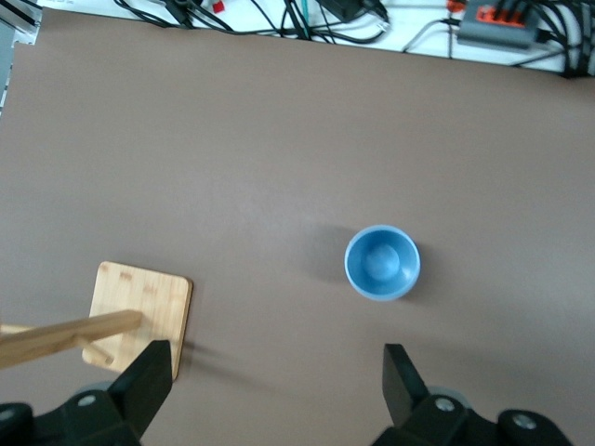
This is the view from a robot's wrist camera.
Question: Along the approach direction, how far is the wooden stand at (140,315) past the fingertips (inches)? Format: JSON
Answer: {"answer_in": 14.5}

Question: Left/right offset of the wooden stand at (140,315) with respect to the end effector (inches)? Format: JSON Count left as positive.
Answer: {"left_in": 9.1}

